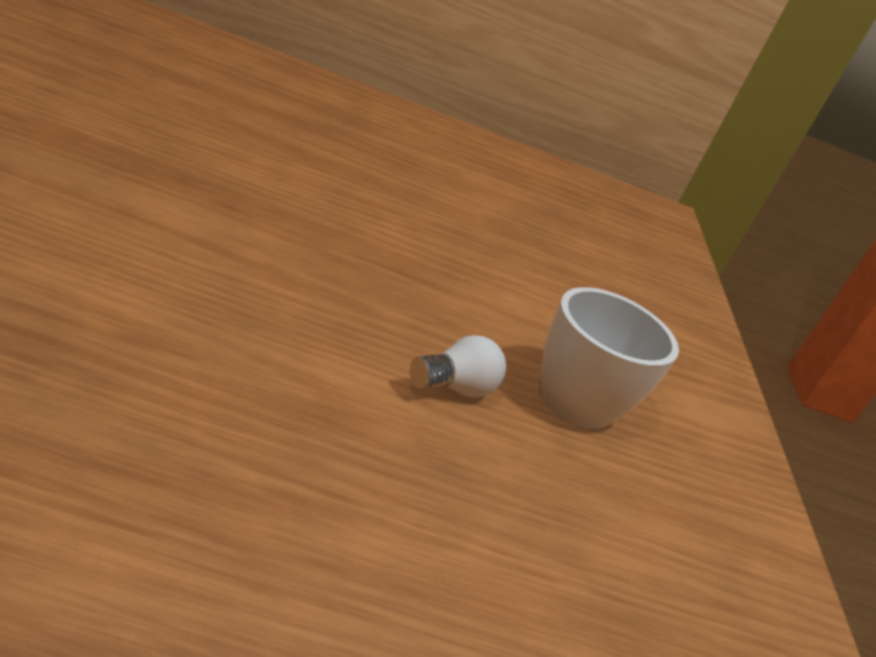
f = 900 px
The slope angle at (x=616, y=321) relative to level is 85°.
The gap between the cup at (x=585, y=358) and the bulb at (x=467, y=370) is 2.4 centimetres.
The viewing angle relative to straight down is 59°.
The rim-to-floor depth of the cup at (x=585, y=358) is 5.3 centimetres.
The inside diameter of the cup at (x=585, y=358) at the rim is 6.0 centimetres.
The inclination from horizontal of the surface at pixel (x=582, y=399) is 74°.
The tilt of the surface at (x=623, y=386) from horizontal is 84°.
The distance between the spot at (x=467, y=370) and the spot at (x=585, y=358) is 6.1 centimetres.
